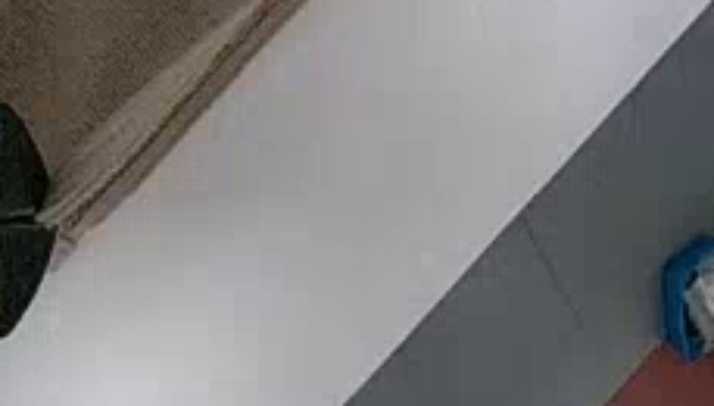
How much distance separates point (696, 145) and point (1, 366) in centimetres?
187.0

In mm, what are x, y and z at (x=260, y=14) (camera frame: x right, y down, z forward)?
(-38, -73, 261)

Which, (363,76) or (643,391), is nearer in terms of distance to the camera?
(363,76)

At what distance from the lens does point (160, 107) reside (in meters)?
0.24

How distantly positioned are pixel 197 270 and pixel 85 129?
0.255ft

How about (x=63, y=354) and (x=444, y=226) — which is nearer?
(x=63, y=354)

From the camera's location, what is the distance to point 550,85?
1.171ft

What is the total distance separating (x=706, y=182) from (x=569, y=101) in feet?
5.66

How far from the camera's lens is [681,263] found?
6.148 feet

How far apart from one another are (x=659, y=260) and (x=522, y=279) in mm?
488

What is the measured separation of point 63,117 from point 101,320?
3.37 inches

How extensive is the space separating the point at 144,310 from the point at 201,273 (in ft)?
0.09

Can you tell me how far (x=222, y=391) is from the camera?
12.08 inches

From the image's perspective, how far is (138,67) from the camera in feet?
0.80

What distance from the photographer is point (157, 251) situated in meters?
0.27

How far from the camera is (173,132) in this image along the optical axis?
9.97 inches

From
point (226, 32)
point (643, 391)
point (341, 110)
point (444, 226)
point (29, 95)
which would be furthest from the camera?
point (643, 391)

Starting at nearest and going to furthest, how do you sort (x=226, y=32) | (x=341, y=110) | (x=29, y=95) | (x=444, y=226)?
(x=29, y=95) < (x=226, y=32) < (x=341, y=110) < (x=444, y=226)

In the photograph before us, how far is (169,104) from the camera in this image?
0.24 m

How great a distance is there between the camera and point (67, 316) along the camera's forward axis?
25.8 centimetres

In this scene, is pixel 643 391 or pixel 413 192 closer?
pixel 413 192

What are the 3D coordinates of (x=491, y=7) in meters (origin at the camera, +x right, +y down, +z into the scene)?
(0.061, -0.090, 0.323)

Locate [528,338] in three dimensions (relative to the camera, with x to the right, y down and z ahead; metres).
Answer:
(0.414, 0.334, 1.713)
